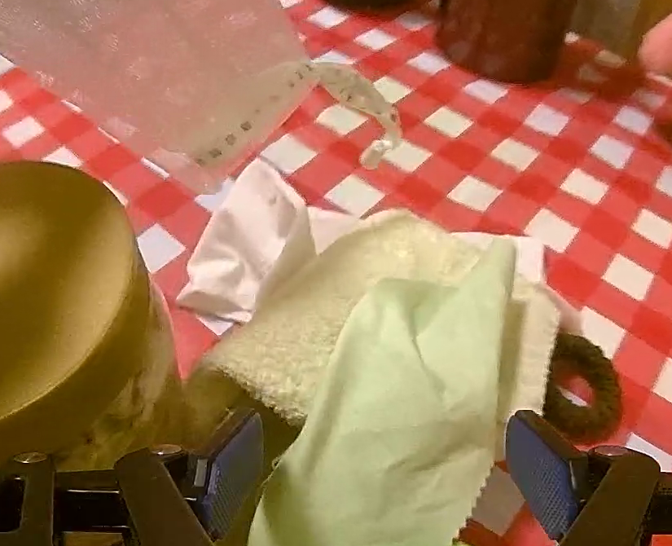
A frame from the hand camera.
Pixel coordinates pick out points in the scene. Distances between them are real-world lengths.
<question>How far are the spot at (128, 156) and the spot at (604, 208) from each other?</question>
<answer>30.4 cm</answer>
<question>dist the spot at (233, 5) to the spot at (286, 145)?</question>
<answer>20.2 cm</answer>
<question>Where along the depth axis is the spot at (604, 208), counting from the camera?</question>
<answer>36.0 cm</answer>
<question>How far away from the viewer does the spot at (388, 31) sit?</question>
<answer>49.8 cm</answer>
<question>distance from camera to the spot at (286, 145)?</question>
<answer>38.5 cm</answer>
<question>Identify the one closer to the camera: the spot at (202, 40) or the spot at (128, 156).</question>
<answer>The spot at (202, 40)</answer>
